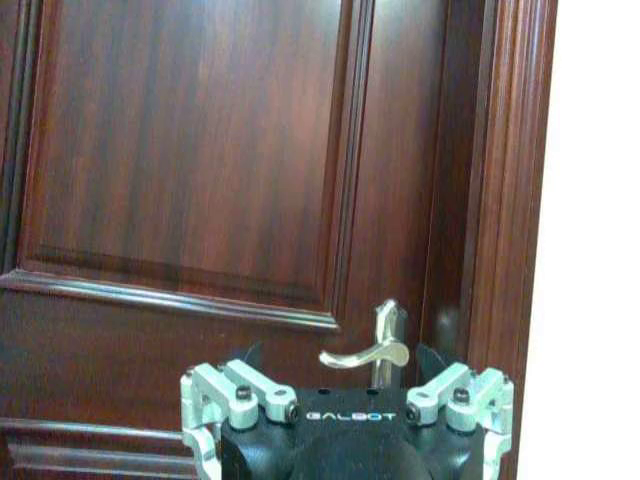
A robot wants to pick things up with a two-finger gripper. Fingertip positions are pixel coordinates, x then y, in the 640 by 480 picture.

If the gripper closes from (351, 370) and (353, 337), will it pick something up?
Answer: Yes

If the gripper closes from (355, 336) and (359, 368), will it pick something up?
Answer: Yes

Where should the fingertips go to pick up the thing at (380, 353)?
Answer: [[358, 368], [359, 334]]

